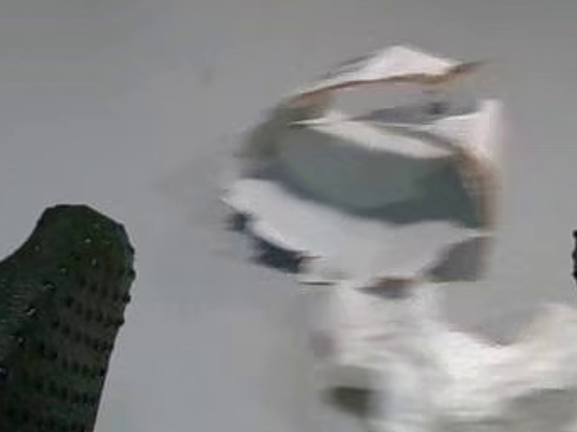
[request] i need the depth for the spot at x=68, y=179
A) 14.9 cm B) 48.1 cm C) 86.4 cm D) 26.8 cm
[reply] D
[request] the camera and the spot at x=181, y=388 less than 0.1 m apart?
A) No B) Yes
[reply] A
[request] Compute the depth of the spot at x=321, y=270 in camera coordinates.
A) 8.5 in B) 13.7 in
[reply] A
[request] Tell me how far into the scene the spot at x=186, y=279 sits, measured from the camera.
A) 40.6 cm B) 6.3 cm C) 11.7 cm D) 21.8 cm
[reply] D
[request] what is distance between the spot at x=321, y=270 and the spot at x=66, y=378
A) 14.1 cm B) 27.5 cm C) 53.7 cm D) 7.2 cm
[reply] A
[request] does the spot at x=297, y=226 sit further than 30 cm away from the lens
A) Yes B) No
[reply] B
